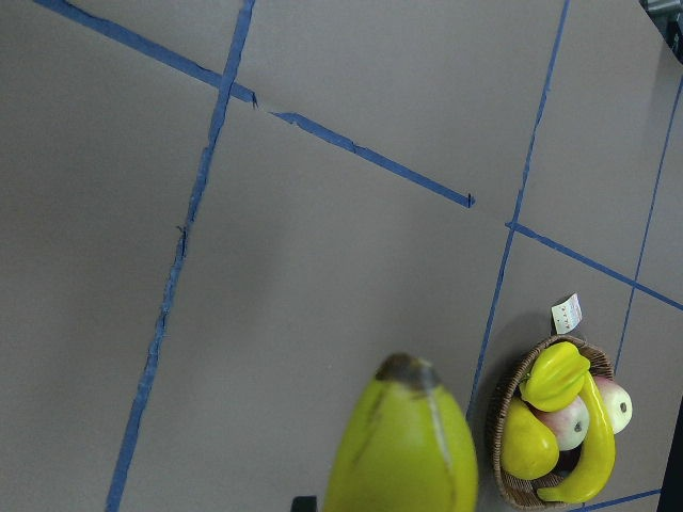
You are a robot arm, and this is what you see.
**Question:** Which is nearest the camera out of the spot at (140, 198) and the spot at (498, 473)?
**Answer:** spot at (140, 198)

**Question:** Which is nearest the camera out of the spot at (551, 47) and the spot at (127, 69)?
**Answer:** spot at (127, 69)

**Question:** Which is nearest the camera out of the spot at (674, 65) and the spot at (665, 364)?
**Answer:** spot at (674, 65)

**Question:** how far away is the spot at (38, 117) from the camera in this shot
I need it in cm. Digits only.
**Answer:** 29.2

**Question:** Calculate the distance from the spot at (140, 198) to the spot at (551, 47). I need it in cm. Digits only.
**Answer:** 53.5

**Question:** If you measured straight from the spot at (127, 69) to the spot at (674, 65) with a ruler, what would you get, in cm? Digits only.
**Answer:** 92.7

